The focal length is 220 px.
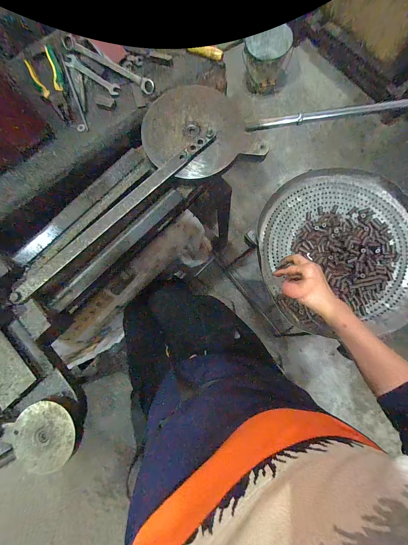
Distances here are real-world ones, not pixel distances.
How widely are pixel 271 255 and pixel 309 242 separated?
9.8cm

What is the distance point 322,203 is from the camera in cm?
57.0

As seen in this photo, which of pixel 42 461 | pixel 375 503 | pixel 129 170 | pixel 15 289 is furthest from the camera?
pixel 129 170

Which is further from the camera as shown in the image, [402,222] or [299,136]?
[299,136]

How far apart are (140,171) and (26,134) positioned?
0.22 metres

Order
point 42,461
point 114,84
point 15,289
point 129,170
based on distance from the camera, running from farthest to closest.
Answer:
1. point 114,84
2. point 129,170
3. point 15,289
4. point 42,461

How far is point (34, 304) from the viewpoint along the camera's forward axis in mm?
397

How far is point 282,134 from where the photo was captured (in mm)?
1320

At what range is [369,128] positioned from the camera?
1.26m

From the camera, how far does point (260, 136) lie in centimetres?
42.0

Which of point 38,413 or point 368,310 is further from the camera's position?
point 368,310

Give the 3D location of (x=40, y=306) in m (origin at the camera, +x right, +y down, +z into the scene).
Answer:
(-0.290, 0.060, 0.399)

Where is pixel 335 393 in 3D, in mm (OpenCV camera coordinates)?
(690, 635, 1179)

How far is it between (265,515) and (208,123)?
0.54m

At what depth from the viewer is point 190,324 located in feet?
1.99

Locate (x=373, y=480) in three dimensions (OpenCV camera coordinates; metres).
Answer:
(0.122, 0.149, 0.162)

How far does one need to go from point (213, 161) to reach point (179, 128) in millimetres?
96

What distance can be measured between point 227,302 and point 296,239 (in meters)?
0.24

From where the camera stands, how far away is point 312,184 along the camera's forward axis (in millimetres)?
576

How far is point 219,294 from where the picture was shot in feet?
1.99

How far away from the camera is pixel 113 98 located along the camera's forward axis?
49.6 centimetres

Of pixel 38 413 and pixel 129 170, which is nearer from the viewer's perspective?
pixel 38 413

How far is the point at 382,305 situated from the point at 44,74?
3.024ft
